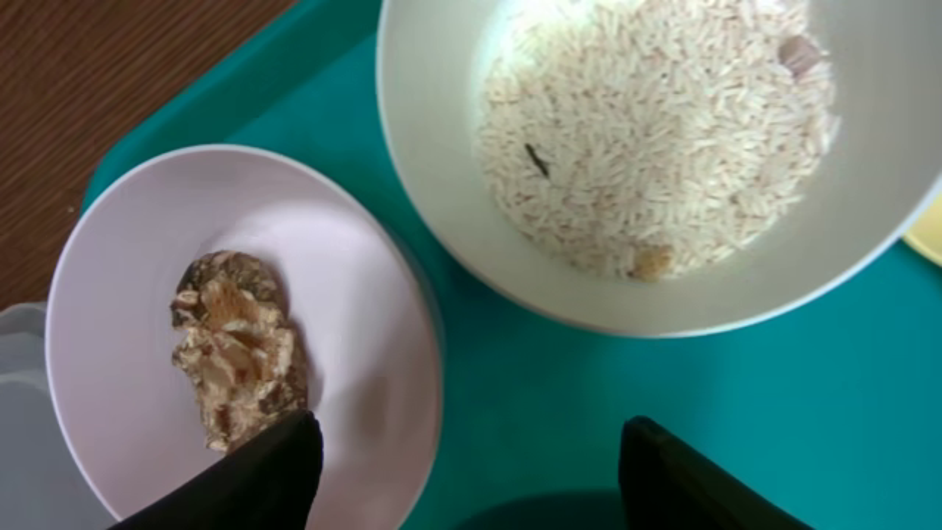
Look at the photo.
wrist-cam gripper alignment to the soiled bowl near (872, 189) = 3 in right; 2 in up.
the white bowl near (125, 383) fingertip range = 5 in.
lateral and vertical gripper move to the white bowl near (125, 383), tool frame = 4 in left; 1 in down.
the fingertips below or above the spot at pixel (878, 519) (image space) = Above.
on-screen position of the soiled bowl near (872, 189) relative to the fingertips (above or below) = Above.
